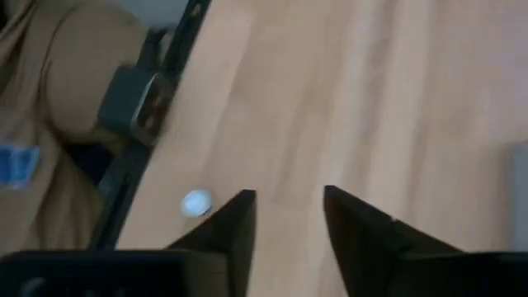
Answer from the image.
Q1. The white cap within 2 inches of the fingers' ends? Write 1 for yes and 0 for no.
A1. 0

